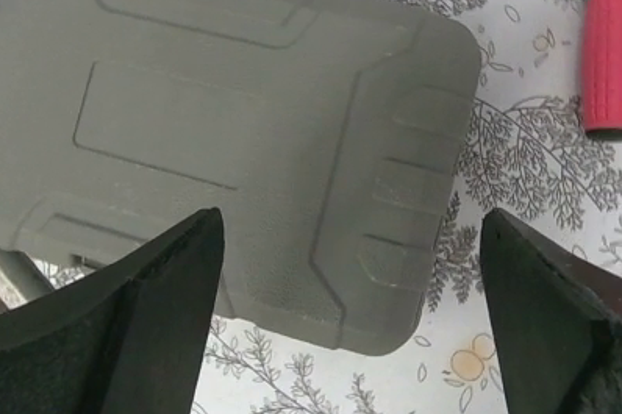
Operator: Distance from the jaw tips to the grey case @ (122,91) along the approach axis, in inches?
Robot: approximately 2.8 in
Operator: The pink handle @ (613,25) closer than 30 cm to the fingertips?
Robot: yes
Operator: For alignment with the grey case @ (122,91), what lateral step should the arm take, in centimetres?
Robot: left by 8.0 cm
